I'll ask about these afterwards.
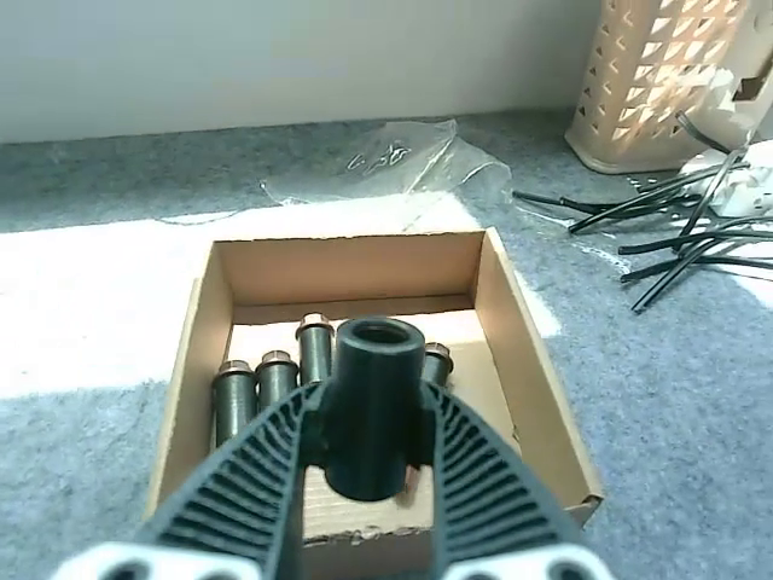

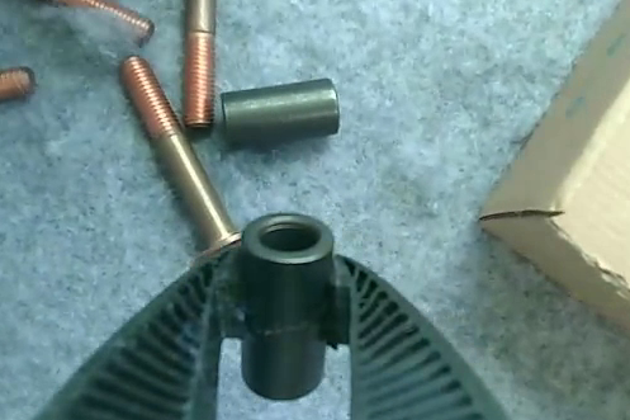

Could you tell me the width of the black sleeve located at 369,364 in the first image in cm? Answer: A grasp on the black sleeve located at 369,364 in the first image requires a jaw opening of about 2.1 cm.
